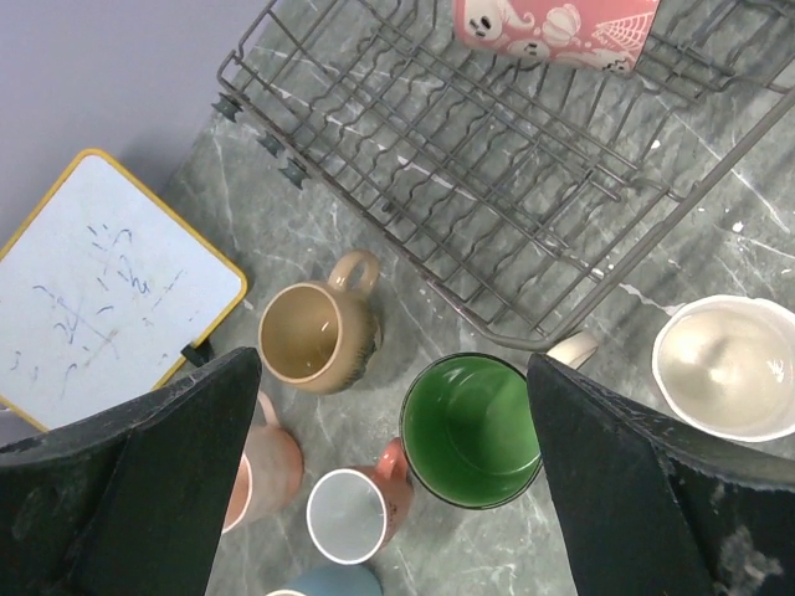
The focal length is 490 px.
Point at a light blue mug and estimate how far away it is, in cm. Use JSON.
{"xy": [360, 576], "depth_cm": 42.3}
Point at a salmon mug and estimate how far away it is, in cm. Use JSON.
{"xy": [271, 462], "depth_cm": 43.6}
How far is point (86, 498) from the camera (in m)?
0.071
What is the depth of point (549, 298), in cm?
42.4
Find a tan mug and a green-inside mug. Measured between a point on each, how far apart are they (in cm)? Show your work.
Tan mug: pixel (318, 328), depth ~ 48.2 cm
Green-inside mug: pixel (467, 431), depth ~ 42.3 cm
Offset across the image ~ 16.4 cm
Depth offset = 48.2 - 42.3 = 5.9 cm
Straight-line distance = sqrt(offset across the image**2 + depth offset**2) = sqrt(16.4**2 + 5.9**2) = 17.4 cm
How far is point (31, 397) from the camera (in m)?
0.540
